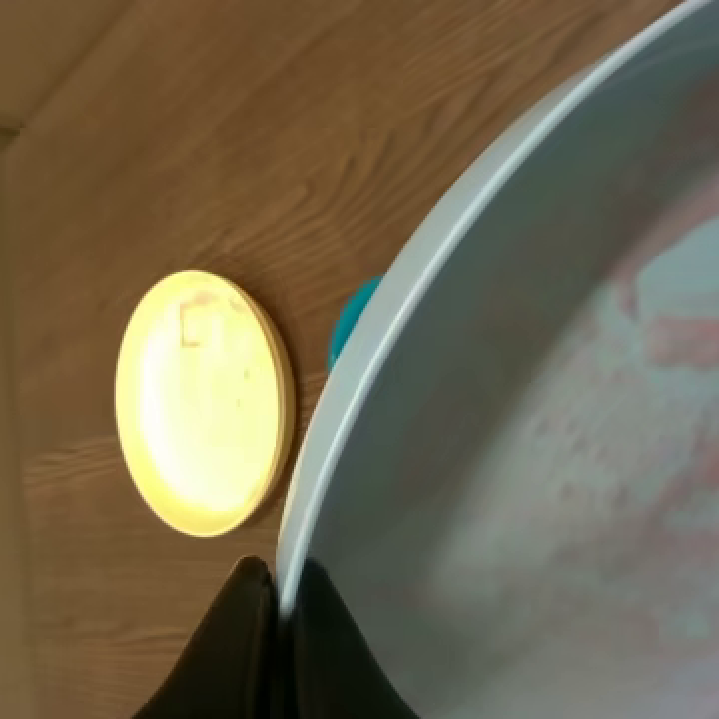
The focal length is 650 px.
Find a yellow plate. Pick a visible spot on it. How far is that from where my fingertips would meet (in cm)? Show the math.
Where the fingertips would meet: pixel (272, 591), depth ~ 9.5 cm
Yellow plate: pixel (202, 368), depth ~ 47.8 cm
Forward = object depth - fingertip depth = 47.8 - 9.5 = 38.3 cm
Right of the fingertips ~ -5.5 cm
Down from the fingertips ~ -2.9 cm
Distance = sqrt(forward**2 + right**2 + down**2) = sqrt(38.3**2 + (-5.5)**2 + (-2.9)**2) = 38.8 cm
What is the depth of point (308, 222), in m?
0.413
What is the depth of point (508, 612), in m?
0.130
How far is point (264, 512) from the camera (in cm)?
43.5
